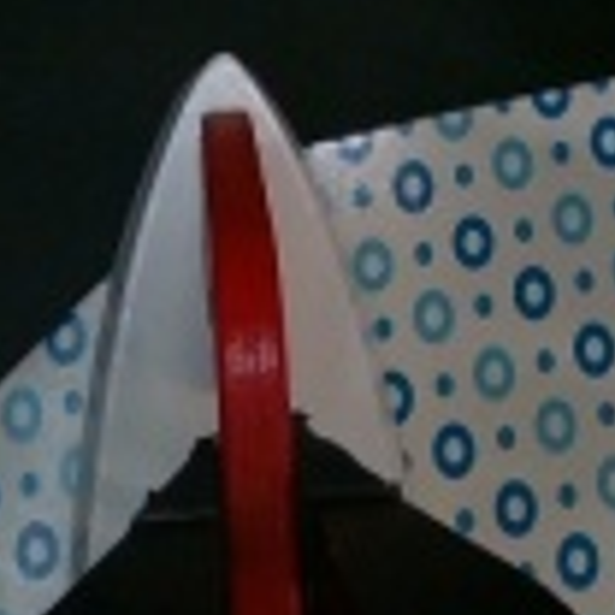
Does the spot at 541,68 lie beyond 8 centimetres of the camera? Yep
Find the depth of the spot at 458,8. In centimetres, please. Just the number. 20.4
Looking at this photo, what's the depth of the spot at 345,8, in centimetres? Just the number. 20.1
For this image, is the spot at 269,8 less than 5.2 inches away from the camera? Nope
